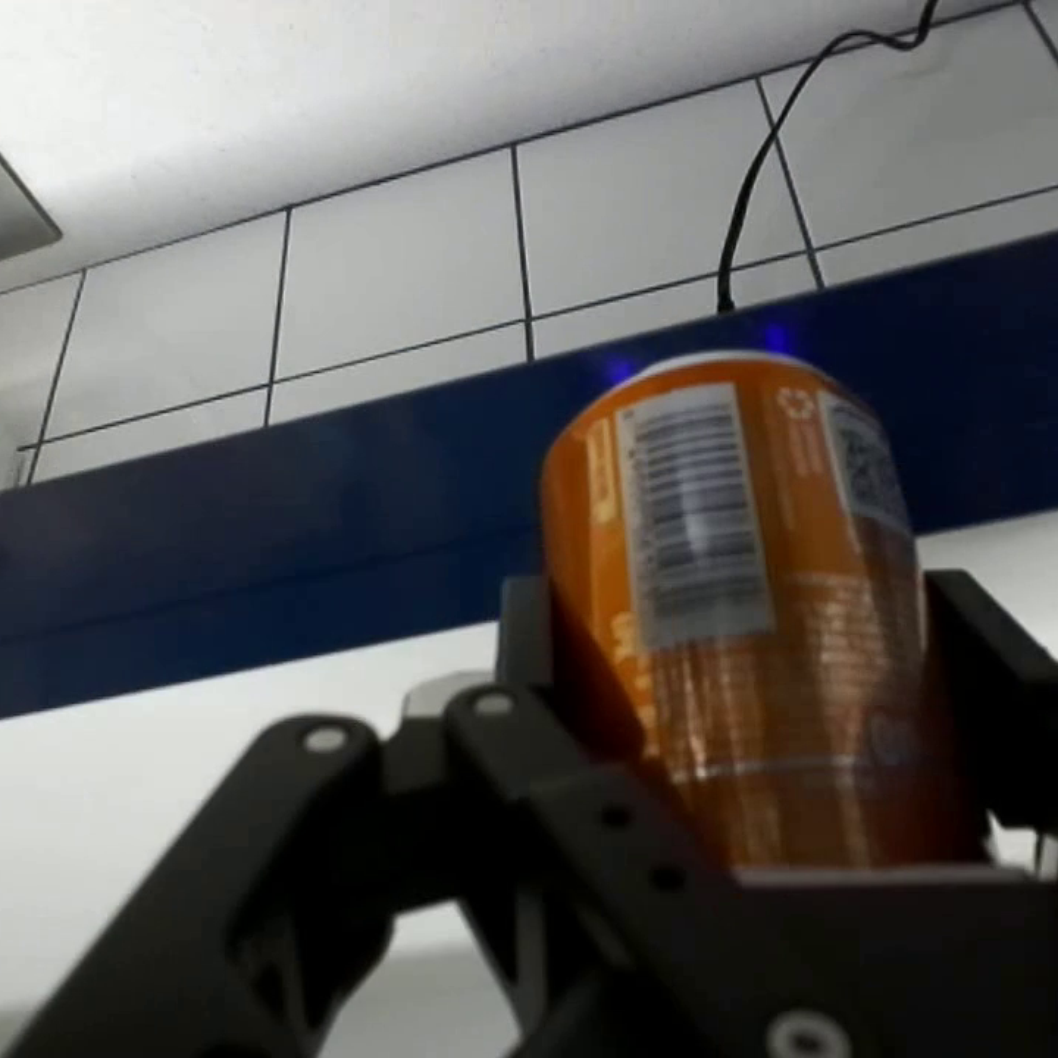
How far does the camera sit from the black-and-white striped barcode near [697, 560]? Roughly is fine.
about 14 cm
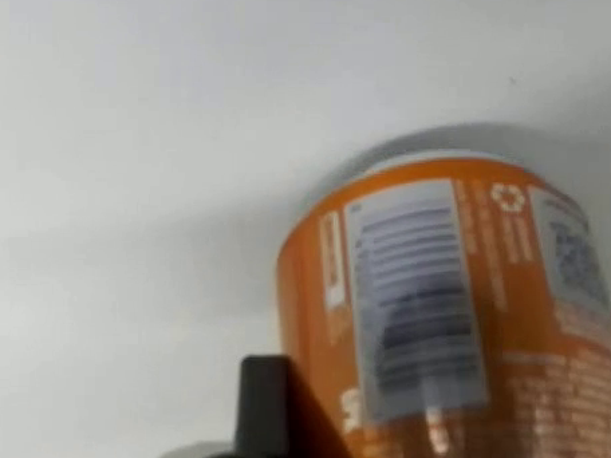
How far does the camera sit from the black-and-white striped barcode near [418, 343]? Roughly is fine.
about 14 cm
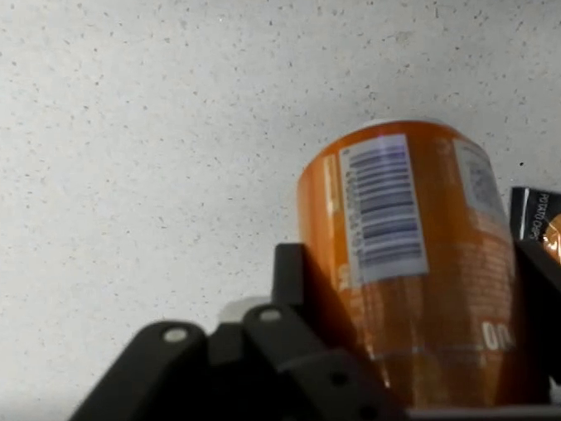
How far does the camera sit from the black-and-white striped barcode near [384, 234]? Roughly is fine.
about 14 cm
